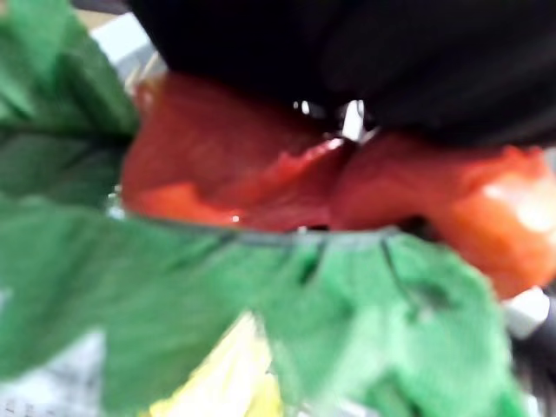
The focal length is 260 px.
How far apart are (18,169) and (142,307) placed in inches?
2.91

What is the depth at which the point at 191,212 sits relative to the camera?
0.076m

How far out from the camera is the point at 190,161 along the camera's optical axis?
0.252 ft

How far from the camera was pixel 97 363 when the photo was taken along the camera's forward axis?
64mm

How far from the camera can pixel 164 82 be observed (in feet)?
0.261

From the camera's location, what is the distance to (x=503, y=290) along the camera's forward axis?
0.070m

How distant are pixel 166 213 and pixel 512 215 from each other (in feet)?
0.289

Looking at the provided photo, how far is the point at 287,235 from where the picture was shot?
73mm

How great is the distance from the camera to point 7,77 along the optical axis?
0.300 feet

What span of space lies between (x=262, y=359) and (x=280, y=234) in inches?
1.35

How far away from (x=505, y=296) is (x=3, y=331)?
13.4cm

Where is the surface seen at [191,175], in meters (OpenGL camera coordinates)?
(-0.027, 0.012, -0.076)

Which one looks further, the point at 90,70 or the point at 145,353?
the point at 90,70

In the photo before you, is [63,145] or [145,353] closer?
[145,353]

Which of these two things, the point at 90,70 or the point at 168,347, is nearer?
the point at 168,347

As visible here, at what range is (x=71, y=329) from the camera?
67mm

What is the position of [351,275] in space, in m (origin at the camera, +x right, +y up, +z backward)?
(0.017, -0.015, -0.066)

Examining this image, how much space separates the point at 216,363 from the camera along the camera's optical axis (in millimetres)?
65

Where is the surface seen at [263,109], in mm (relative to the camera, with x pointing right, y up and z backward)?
(-7, 33, -80)

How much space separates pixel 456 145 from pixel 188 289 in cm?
8.1
